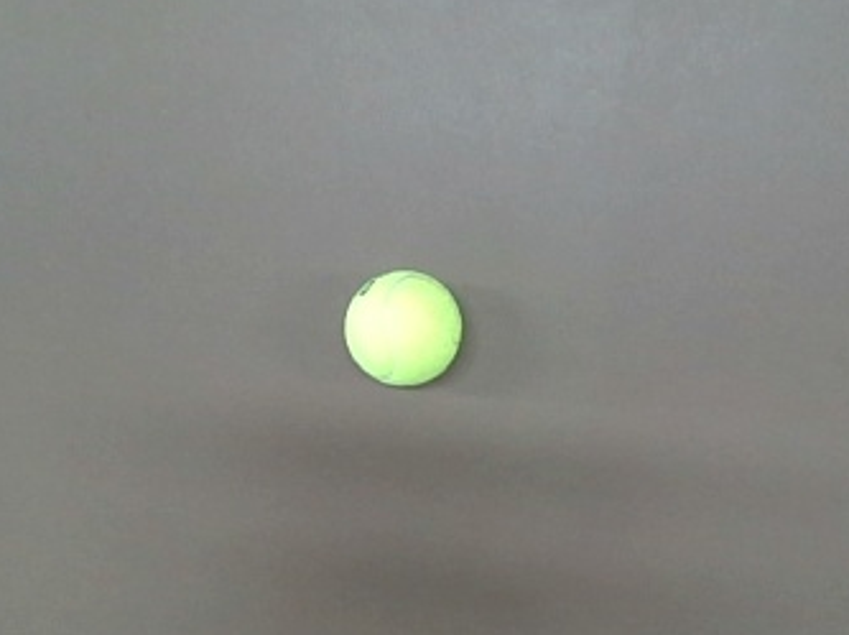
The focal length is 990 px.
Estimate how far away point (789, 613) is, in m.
0.608
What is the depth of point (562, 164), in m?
0.575
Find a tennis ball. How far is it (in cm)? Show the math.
Location: (404, 322)
Opposite edges: (345, 328), (460, 328)
Apparent span = 460 - 345 = 115 px
Physical span ≈ 6.4 cm
Depth = focal length * physical span / apparent span = 990 * 6.4 / 115 = 55.1 cm
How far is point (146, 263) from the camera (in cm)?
59.9
